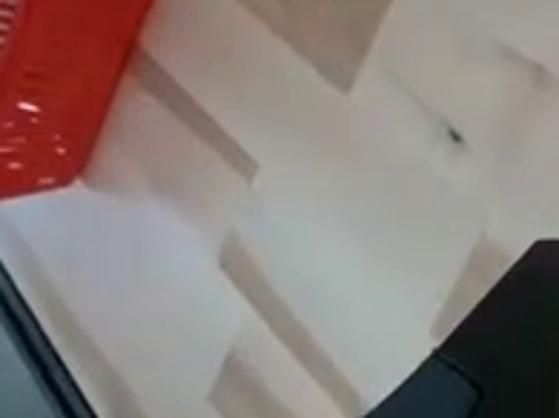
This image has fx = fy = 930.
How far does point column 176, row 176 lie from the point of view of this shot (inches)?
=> 16.4
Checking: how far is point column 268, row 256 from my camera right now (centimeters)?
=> 36.8
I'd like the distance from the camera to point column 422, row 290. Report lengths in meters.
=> 0.307
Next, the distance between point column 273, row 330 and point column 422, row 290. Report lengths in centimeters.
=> 7.7
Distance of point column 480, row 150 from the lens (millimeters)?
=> 288
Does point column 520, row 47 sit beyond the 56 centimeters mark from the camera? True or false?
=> false
